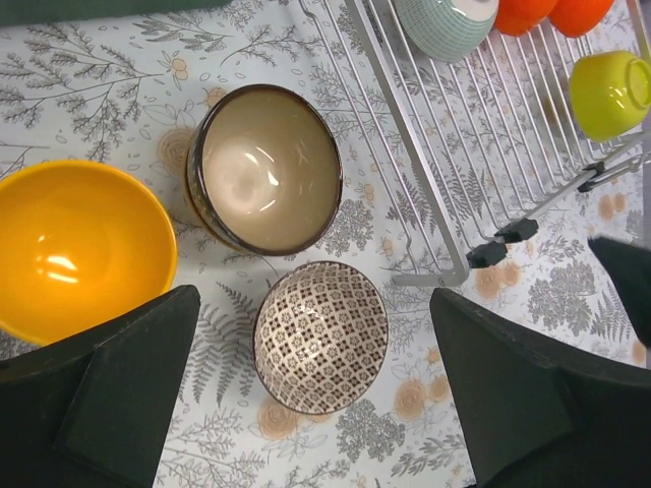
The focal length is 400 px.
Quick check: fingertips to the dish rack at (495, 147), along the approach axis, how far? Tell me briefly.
12.9 inches ahead.

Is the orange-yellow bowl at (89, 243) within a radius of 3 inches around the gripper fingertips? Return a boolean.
False

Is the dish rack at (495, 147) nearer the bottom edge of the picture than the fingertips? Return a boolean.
False.

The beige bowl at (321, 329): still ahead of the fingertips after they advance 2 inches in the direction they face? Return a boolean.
True

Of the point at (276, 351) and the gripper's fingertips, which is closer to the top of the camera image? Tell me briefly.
The gripper's fingertips are nearer the top of the camera image than the point at (276, 351).

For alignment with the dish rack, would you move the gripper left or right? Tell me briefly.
Right!

